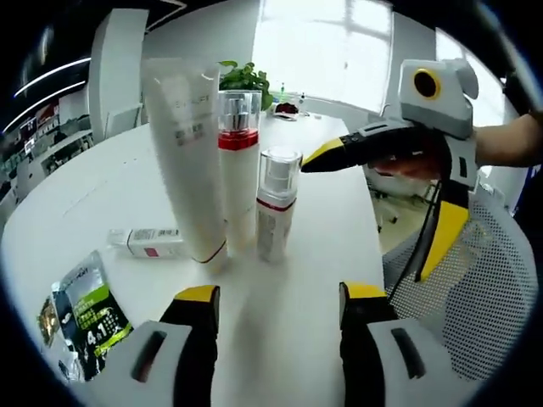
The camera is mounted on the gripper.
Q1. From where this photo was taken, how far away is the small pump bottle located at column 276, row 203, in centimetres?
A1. approximately 14.1 centimetres

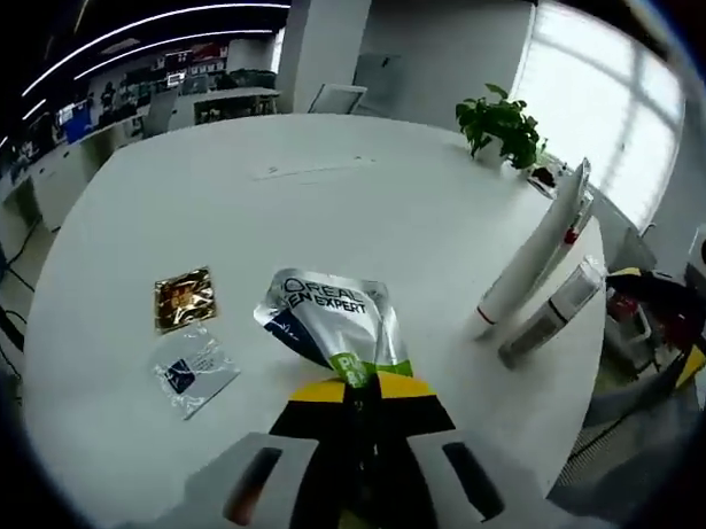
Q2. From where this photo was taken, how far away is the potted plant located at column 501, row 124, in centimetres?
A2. approximately 63.4 centimetres

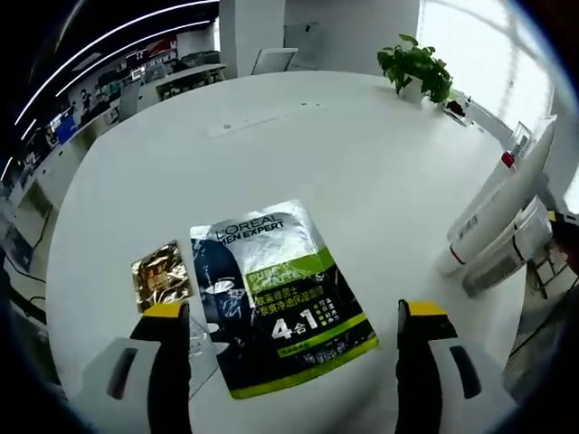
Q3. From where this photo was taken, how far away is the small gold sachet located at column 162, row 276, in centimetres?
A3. approximately 14.3 centimetres

